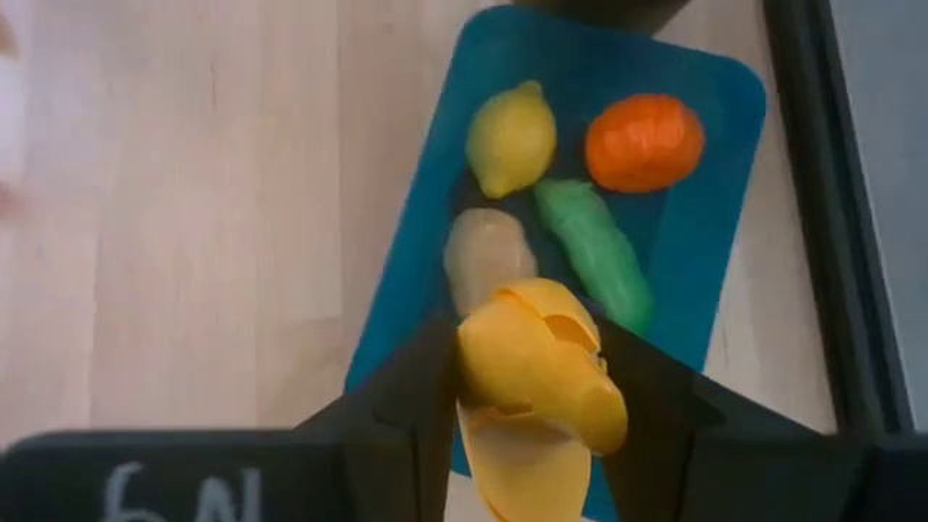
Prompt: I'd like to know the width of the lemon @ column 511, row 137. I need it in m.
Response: The lemon @ column 511, row 137: about 0.044 metres.

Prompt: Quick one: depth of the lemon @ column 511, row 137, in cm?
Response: It's 21.6 centimetres away.

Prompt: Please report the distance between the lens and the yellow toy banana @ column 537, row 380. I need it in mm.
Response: Somewhere near 77 millimetres.

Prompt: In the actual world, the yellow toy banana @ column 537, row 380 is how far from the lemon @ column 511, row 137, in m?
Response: They're about 0.158 metres apart.

